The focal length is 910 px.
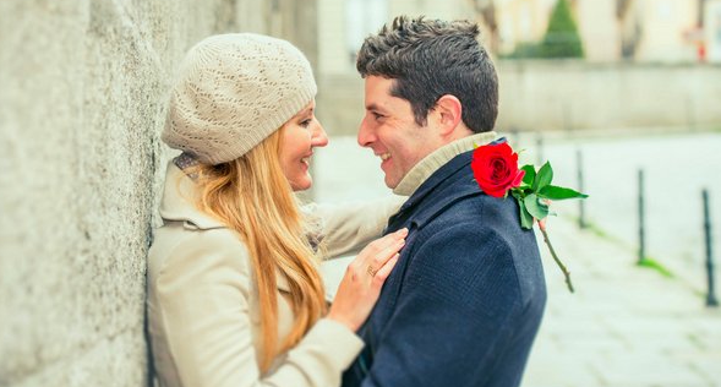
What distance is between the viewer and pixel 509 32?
6143 cm

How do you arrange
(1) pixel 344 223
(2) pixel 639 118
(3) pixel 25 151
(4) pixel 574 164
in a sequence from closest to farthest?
(3) pixel 25 151, (1) pixel 344 223, (4) pixel 574 164, (2) pixel 639 118

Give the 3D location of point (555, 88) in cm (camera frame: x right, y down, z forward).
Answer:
(545, -293, 2532)

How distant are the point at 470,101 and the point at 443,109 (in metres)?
0.07

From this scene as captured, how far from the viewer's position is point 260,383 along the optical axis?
1.74 m

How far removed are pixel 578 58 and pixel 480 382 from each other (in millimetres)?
26465

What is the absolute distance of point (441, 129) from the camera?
215 cm

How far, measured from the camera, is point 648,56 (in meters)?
29.2

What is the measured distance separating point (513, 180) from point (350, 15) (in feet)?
87.2

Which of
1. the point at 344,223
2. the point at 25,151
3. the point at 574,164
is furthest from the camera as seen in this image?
the point at 574,164

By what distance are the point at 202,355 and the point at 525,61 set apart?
80.9ft

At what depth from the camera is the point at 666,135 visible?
23.7m

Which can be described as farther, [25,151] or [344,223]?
[344,223]

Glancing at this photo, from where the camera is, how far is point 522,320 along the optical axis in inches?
70.6

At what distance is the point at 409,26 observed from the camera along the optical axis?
211cm

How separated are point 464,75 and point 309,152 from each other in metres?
0.40

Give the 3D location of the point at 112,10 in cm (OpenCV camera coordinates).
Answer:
(-42, -31, 151)

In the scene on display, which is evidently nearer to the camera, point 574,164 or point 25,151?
point 25,151

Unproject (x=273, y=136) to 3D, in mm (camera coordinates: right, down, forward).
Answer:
(-194, -127, 2021)

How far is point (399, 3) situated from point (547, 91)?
5747mm

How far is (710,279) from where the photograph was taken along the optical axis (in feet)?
22.8

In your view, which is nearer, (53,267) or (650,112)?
(53,267)

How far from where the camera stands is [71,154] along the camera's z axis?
124cm
